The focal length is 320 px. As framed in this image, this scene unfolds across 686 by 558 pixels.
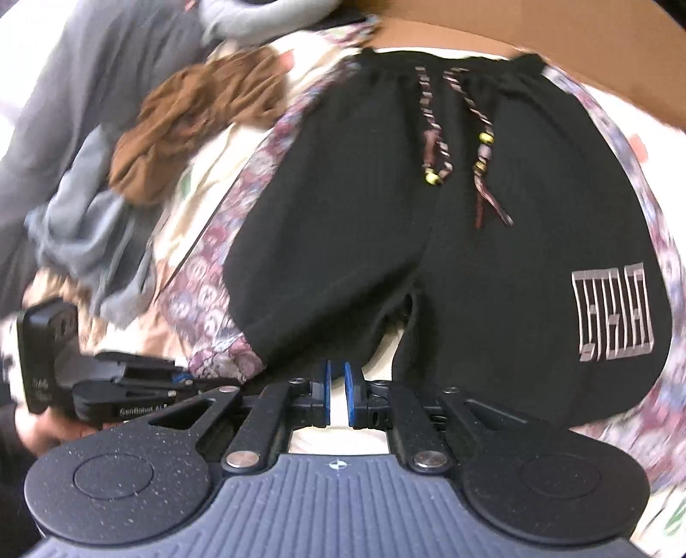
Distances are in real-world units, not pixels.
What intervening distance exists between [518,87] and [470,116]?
0.088 metres

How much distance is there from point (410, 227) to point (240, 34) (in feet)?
1.683

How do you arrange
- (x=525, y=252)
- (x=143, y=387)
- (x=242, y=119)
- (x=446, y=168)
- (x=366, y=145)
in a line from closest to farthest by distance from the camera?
(x=143, y=387) → (x=525, y=252) → (x=446, y=168) → (x=366, y=145) → (x=242, y=119)

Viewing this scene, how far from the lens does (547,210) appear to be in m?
0.268

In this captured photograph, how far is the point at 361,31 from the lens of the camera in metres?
0.473

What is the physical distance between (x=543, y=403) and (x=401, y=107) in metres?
0.384

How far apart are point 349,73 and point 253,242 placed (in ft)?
1.012

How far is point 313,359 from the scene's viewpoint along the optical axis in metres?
0.327

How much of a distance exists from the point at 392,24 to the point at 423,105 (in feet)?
1.172

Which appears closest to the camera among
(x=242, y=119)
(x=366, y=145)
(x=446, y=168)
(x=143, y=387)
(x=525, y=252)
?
(x=143, y=387)

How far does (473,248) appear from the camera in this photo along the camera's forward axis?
11.60 inches

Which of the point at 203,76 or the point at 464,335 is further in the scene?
the point at 203,76

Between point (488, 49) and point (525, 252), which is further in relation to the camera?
point (488, 49)

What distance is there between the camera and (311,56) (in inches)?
17.78

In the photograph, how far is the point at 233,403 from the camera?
0.254 feet

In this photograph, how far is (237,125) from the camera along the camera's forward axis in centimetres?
48.8

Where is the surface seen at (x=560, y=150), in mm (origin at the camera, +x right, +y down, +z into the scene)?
(247, -158, 268)

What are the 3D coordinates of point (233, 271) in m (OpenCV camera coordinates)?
(-0.146, -0.028, 0.418)

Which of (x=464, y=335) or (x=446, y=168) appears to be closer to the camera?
(x=464, y=335)

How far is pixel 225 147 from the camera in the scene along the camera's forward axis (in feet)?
1.611

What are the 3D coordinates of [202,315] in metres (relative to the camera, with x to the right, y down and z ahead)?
(-0.196, 0.033, 0.423)

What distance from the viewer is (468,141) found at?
12.51 inches

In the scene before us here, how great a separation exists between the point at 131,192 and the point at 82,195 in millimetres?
121
